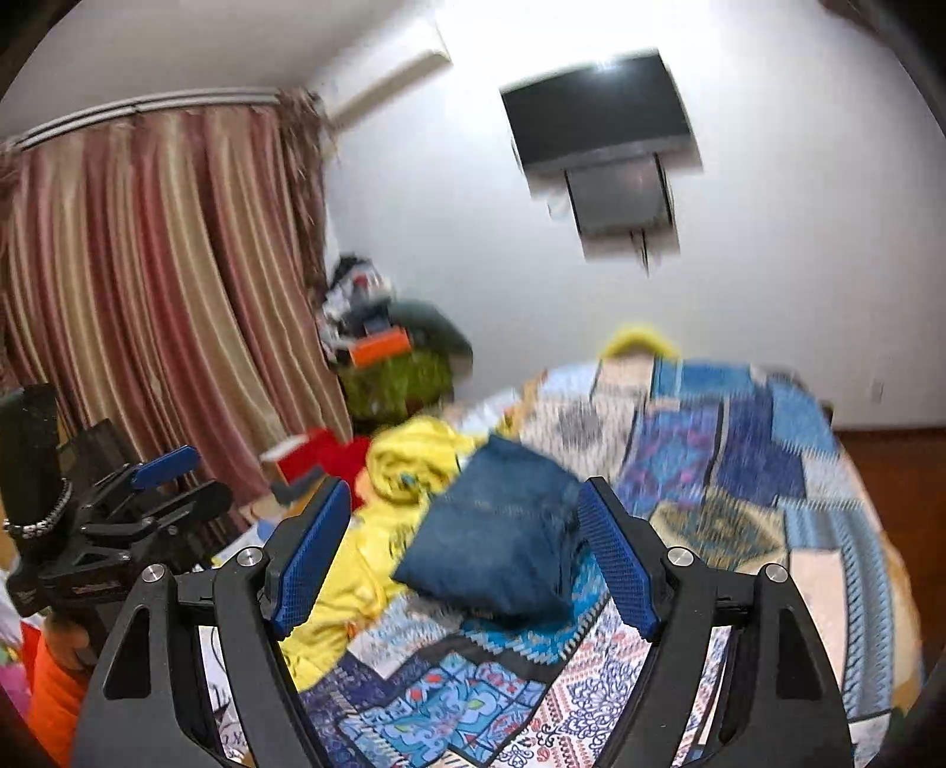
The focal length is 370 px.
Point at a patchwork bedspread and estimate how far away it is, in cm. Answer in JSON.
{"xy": [731, 459], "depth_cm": 50.1}
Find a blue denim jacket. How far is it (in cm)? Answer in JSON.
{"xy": [494, 545], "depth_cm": 43.2}
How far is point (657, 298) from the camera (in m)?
1.35
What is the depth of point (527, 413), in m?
0.78
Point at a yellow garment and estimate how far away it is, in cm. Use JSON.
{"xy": [412, 459], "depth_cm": 68.3}
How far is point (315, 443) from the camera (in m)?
1.22
